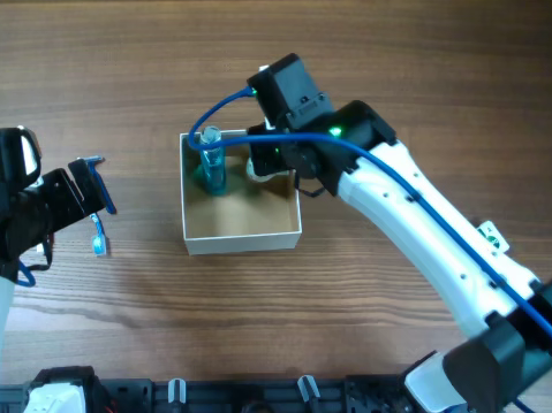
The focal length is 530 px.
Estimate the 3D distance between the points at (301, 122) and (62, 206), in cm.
29.5
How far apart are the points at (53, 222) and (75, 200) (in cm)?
3.5
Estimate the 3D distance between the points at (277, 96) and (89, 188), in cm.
25.3
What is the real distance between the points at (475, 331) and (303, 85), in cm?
28.1
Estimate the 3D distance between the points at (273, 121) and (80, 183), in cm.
24.6
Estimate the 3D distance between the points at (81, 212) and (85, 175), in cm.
4.9
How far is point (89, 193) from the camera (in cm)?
63.7
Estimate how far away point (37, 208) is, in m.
0.565
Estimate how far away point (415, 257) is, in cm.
46.6
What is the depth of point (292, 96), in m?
0.536
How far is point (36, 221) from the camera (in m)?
0.555
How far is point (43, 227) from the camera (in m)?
0.577
